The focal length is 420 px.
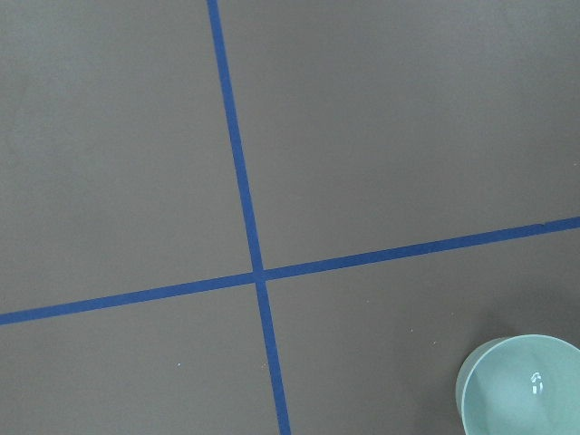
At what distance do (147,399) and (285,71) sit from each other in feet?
1.111

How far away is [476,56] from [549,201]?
15.6 cm

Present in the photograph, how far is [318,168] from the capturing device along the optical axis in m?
0.404

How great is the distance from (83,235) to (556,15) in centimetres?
50.7

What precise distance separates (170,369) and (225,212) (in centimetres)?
15.5

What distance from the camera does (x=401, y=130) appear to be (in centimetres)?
40.5

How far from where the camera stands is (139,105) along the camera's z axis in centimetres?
41.1

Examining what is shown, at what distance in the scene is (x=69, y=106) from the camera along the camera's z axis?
413 mm

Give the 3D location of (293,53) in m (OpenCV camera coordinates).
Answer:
(0.003, -0.162, 0.412)

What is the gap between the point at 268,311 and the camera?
0.395m

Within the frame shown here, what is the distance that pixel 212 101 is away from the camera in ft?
1.346

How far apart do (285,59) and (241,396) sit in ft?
1.065

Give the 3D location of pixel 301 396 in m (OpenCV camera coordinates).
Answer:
(0.010, 0.164, 0.389)

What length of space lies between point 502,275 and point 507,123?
0.146 metres

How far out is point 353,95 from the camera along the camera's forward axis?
0.408m

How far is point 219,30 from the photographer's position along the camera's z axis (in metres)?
0.415

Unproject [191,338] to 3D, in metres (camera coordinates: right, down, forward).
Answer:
(-0.092, 0.112, 0.395)

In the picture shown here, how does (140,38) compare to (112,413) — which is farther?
(140,38)

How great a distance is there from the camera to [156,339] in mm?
395
